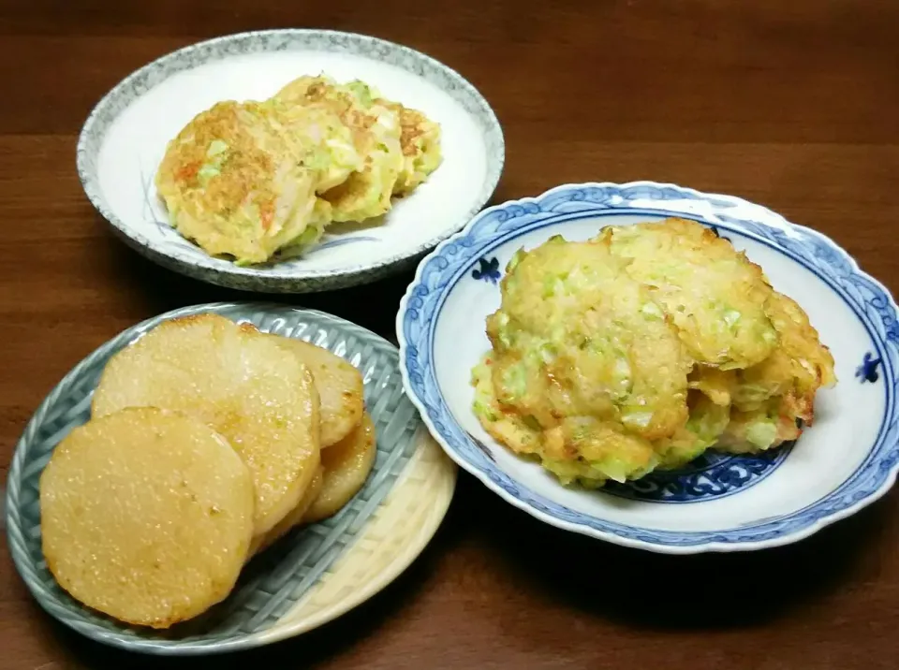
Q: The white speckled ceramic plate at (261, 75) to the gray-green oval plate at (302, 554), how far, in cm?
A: 32.3 cm
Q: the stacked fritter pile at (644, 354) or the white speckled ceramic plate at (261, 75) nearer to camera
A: The stacked fritter pile
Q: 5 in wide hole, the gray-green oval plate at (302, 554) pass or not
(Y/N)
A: N
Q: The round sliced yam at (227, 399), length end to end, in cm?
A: 8.3 cm
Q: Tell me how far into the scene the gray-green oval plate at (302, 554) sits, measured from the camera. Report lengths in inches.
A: 19.5 in
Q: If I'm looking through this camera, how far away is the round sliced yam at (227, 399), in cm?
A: 49.0 cm
